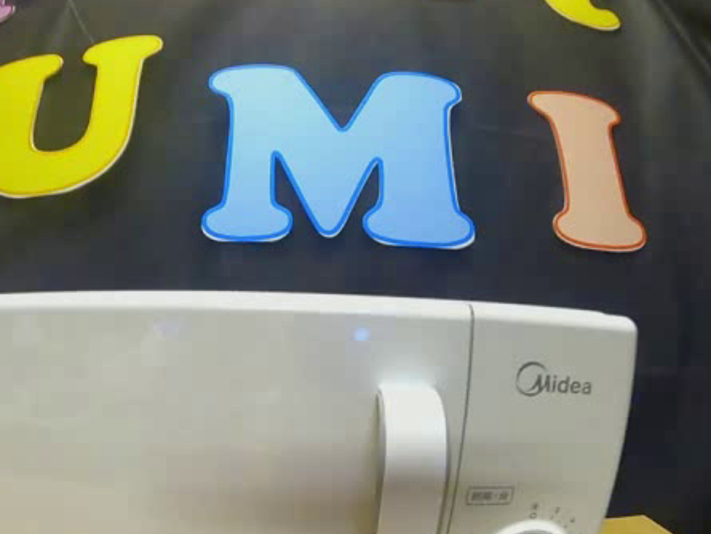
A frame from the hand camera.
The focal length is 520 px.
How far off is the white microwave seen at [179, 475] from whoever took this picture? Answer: I'd estimate 157 mm.
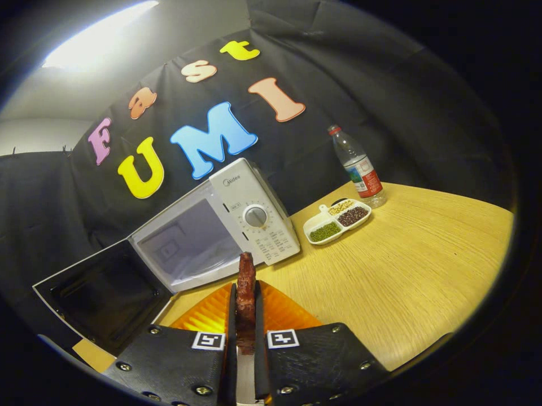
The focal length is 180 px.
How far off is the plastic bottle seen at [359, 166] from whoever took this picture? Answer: I'd estimate 361 mm.
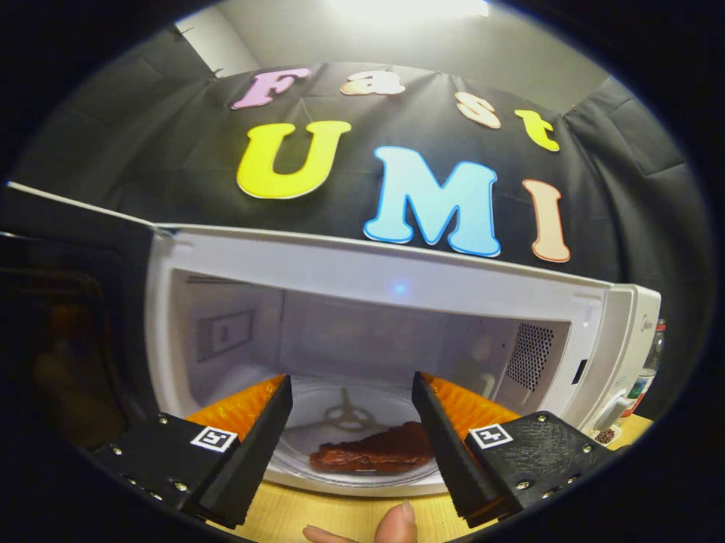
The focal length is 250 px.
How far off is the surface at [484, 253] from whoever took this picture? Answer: I'd estimate 544 mm.
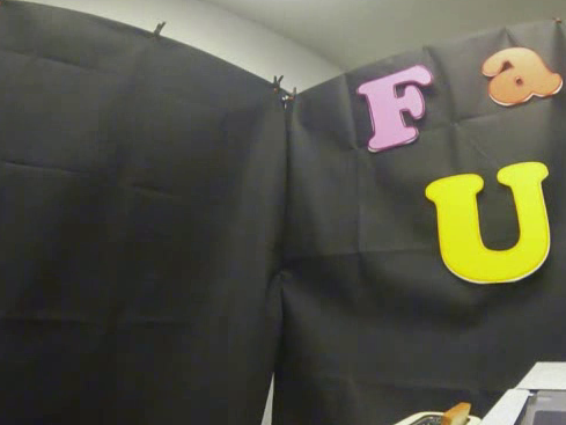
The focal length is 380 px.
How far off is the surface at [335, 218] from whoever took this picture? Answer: I'd estimate 1117 mm.
